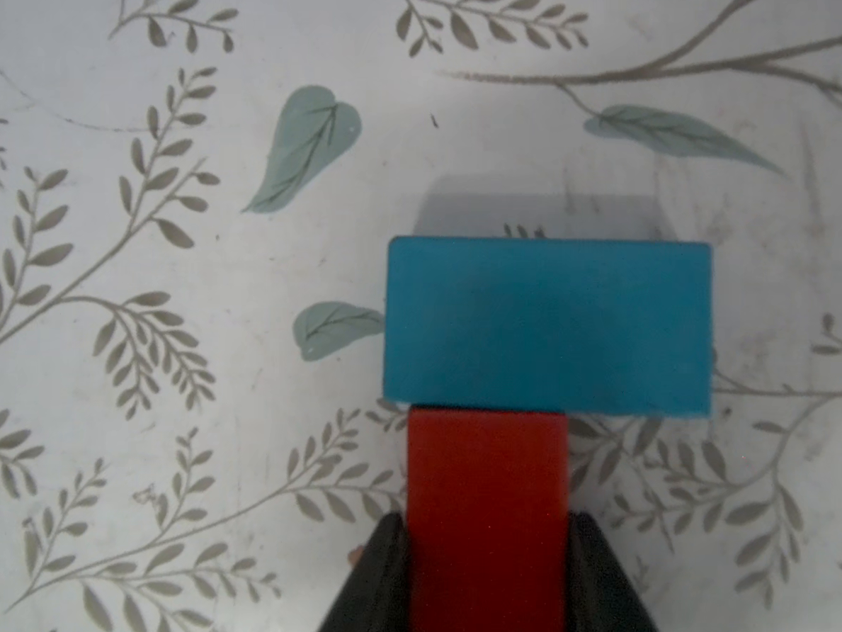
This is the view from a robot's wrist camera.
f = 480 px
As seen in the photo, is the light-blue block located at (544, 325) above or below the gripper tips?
above
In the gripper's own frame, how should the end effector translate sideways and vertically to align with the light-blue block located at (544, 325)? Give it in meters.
right 0.008 m; up 0.043 m
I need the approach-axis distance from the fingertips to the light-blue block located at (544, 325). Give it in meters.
~0.007 m
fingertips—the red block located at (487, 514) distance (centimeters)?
~1.7 cm
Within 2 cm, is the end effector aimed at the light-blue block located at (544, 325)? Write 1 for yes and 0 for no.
0
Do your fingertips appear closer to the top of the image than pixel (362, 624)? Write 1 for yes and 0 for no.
1
